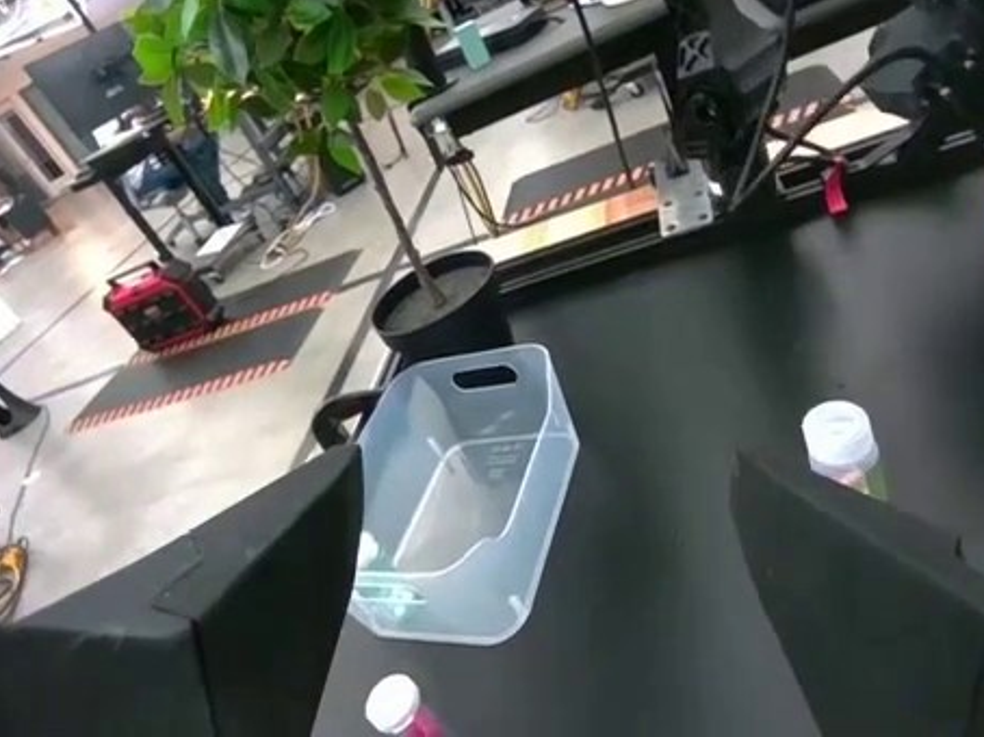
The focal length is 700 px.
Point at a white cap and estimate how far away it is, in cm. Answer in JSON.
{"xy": [839, 441], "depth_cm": 35.7}
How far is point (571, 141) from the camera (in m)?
3.459
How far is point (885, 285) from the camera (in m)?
0.513
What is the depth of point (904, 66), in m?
0.434
